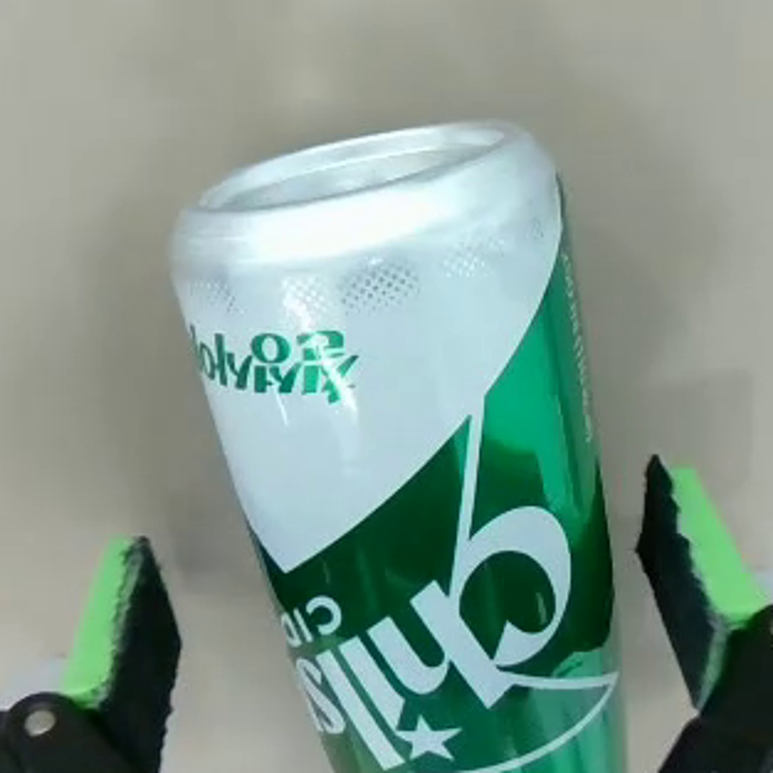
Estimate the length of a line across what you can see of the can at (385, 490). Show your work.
Real size ≈ 4.7 cm
Edge pixels: (243, 512), (600, 458)
Size in the image = sqrt((600 - 243)^2 + (512 - 458)^2) = 361 px
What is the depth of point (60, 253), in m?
0.142
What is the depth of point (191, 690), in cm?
16.6
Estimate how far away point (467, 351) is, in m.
0.097
